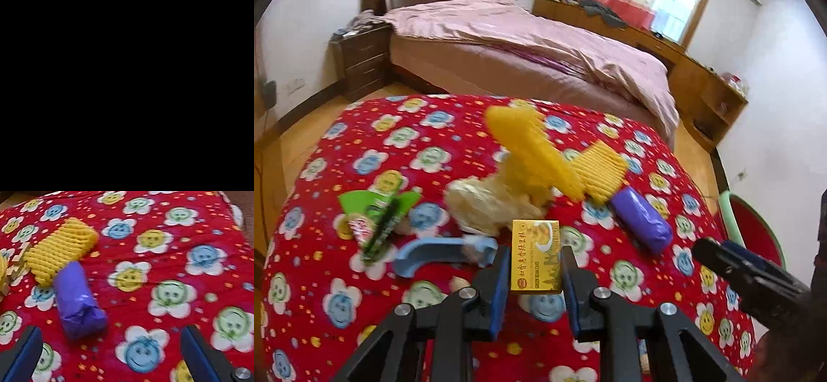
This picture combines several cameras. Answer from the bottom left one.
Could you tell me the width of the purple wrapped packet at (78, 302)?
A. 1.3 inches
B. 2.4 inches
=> A
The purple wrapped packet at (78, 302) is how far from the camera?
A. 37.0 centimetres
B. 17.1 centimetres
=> B
